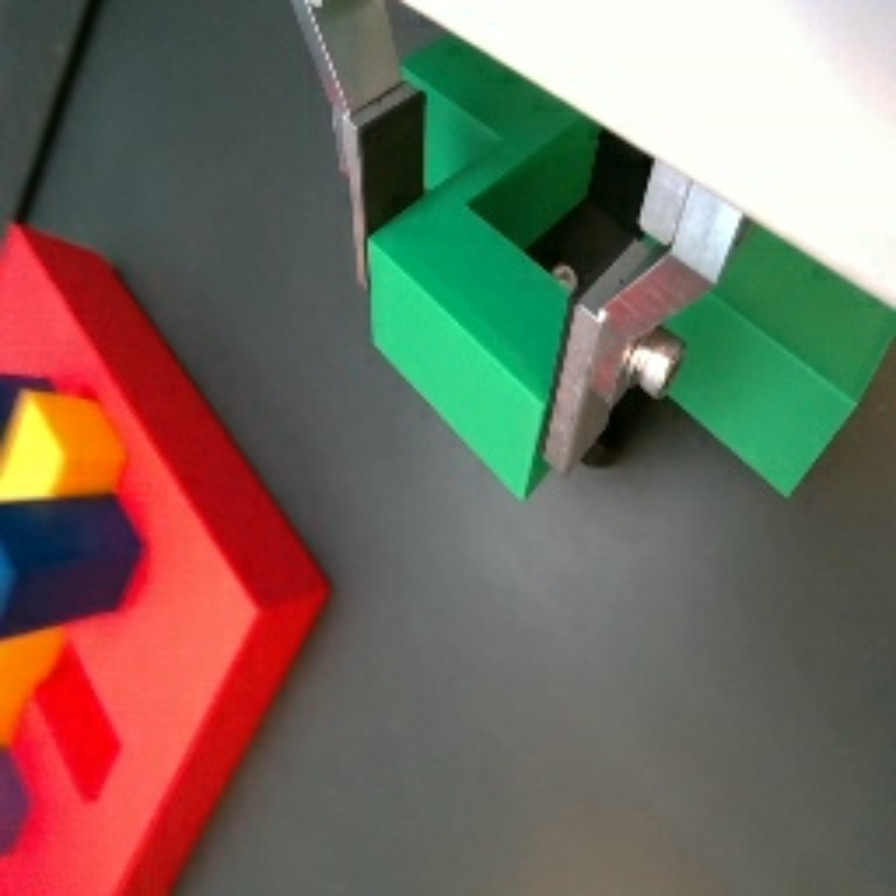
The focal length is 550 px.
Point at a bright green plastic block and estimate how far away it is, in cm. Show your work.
Location: (474, 323)
Edges: (371, 249), (550, 277)
Apparent size = √((550 − 371)² + (277 − 249)²) = 181 px
Physical size ≈ 5.1 cm
Distance = focal length × physical size / apparent size = 550 × 5.1 / 181 = 15.5 cm
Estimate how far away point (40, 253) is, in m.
0.298
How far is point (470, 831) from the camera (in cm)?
24.1
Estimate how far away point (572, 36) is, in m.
0.074
